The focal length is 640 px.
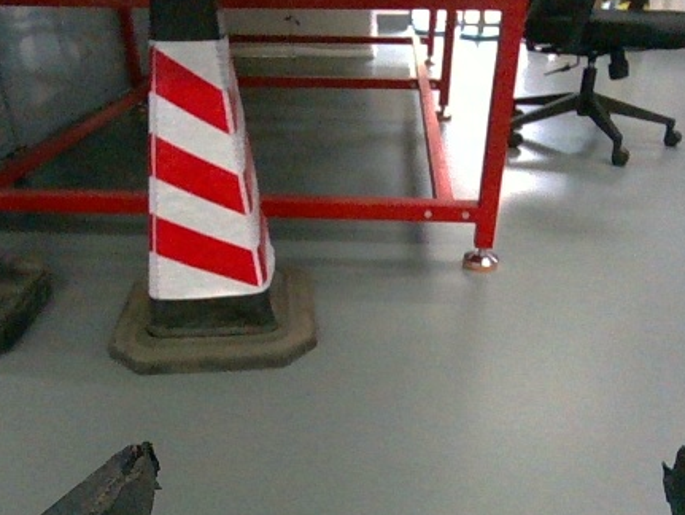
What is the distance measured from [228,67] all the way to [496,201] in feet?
2.104

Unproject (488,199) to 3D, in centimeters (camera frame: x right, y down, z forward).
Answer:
(31.3, -12.2, 137.9)

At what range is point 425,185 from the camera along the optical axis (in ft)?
6.405

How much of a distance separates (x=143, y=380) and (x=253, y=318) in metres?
0.216

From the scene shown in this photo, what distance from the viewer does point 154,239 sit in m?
1.086

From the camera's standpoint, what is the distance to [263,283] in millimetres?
1129

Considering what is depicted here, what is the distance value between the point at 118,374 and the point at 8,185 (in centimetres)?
82.9

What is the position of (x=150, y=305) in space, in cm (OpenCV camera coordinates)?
(-34.1, 8.7, 113.2)

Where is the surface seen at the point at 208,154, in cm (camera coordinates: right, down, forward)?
(-21.5, -16.3, 104.9)

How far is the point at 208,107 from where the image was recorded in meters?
1.027

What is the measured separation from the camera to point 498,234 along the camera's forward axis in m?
1.635

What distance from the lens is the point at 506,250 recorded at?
154.2 cm

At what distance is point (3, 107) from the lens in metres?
1.891

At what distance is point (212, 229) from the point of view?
108.7 cm

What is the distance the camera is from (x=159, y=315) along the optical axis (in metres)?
1.127
